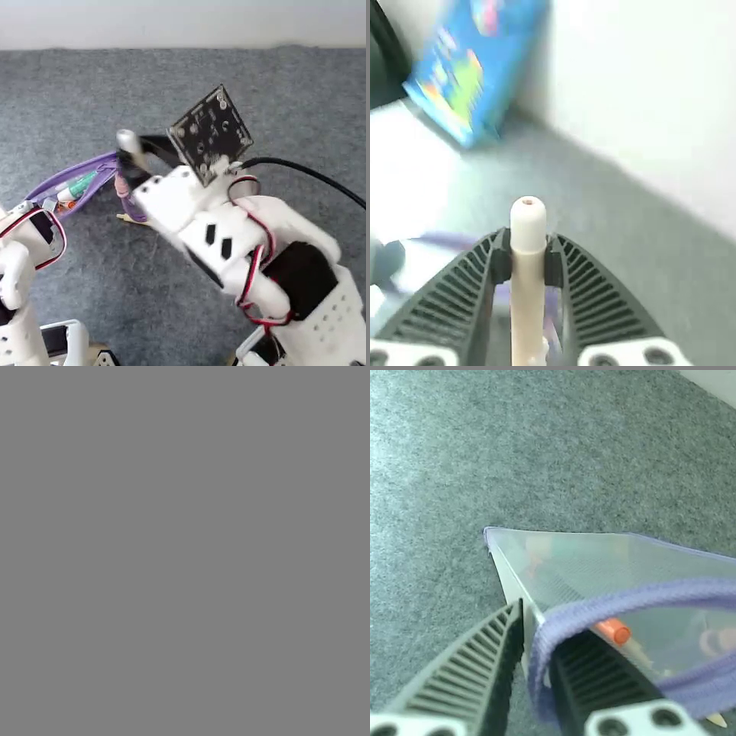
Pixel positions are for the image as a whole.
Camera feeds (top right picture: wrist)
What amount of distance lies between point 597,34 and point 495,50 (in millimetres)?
170

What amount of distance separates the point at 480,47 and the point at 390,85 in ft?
1.160

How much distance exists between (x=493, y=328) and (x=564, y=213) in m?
0.190

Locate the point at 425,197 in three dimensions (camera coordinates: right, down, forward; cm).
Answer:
(-18.8, 2.2, 50.8)

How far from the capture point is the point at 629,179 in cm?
57.2

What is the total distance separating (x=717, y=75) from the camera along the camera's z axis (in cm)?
41.9

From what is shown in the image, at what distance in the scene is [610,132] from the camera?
0.571 m

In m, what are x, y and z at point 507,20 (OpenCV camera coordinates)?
(-0.074, -0.259, 0.553)

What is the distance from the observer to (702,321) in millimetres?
397

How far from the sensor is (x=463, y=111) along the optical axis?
1.942 feet

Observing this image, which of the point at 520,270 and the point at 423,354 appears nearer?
the point at 423,354

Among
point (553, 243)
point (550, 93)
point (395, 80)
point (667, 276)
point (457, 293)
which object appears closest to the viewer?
point (457, 293)

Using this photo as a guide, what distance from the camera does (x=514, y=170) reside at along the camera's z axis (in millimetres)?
566

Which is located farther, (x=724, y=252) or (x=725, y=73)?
(x=724, y=252)

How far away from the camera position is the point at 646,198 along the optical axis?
541 millimetres

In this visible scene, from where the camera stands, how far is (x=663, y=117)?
1.620 feet

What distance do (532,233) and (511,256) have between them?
0.045 ft
